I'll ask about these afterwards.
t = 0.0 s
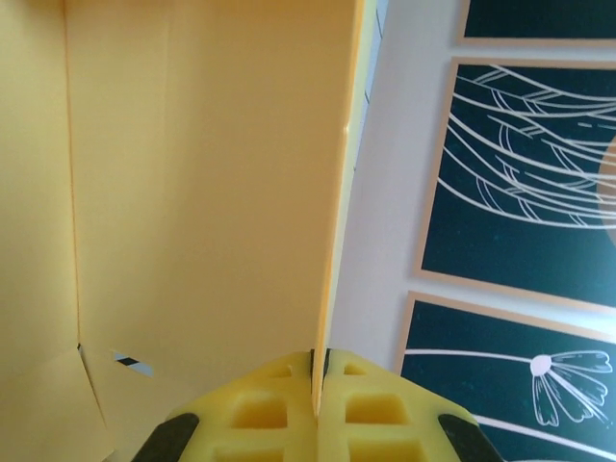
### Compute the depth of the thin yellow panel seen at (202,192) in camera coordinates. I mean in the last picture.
Maybe 108 mm.

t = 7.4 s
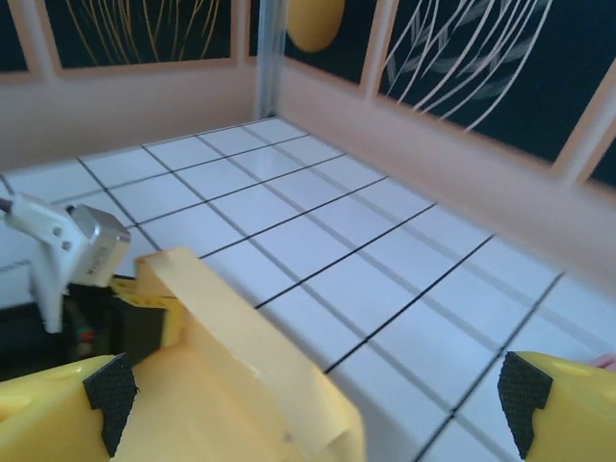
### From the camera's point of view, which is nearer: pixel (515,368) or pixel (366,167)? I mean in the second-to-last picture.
The nearer one is pixel (515,368).

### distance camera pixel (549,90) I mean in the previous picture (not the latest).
Roughly 515 mm.

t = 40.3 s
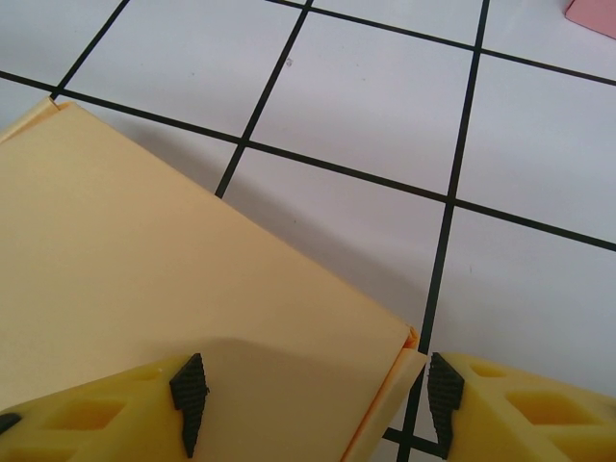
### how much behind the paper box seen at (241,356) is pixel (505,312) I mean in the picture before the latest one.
About 217 mm.

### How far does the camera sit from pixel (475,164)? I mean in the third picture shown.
It's about 180 mm away.

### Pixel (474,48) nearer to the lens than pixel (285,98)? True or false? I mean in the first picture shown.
false

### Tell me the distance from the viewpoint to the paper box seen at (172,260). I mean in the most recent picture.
That's 109 mm.

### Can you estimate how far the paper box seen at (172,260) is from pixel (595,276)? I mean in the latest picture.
Roughly 169 mm.

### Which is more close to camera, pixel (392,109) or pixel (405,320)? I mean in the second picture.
Pixel (405,320) is closer.

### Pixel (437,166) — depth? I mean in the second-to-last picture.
Approximately 629 mm.

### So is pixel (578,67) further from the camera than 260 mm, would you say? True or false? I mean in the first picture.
true

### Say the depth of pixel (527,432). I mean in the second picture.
Pixel (527,432) sits about 83 mm away.

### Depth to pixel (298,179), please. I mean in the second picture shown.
Close to 622 mm.

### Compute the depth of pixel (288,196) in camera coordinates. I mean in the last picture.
The camera is 170 mm from pixel (288,196).

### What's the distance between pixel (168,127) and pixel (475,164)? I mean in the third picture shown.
The distance is about 148 mm.

